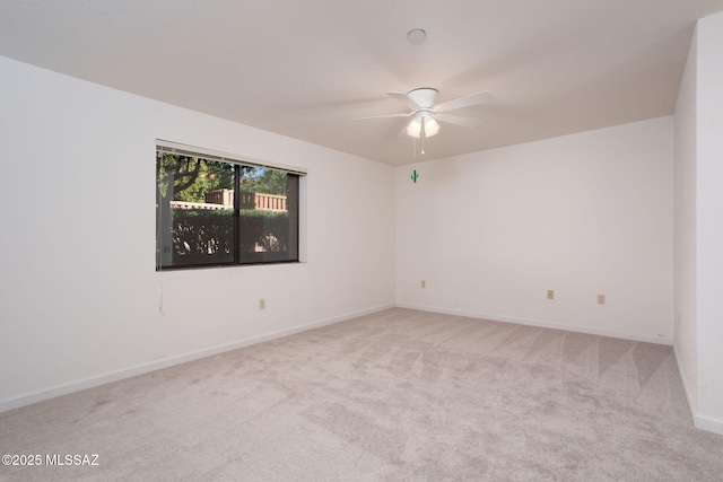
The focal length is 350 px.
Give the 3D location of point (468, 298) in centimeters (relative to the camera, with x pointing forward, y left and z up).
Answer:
(500, -151, -82)

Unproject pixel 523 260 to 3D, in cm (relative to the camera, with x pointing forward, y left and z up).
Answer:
(452, -207, -25)

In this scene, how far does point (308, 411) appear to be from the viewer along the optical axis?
2.24 metres

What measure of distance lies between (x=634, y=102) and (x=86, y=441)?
4.72 metres

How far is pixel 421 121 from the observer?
288cm

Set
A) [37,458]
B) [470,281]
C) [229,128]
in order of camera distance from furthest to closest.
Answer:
[470,281]
[229,128]
[37,458]

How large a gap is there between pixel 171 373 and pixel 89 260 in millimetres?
1092

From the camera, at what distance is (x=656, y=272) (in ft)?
11.9

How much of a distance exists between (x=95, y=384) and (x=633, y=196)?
525 cm

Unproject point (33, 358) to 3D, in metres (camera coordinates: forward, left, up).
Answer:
(2.43, 2.26, -0.81)

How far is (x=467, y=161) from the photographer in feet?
16.4

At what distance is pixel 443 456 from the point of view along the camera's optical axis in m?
1.78

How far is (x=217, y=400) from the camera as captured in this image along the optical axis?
7.91 feet

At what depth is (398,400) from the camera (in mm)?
2395

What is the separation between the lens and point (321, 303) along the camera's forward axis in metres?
4.53

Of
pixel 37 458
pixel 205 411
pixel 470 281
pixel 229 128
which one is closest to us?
pixel 37 458

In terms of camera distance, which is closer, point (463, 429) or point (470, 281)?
point (463, 429)

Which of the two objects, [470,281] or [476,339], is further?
[470,281]

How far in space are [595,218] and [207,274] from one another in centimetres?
420

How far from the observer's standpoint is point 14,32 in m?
2.04

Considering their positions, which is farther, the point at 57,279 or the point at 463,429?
the point at 57,279

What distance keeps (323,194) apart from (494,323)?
2758 millimetres

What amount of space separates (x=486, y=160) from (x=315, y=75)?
301cm
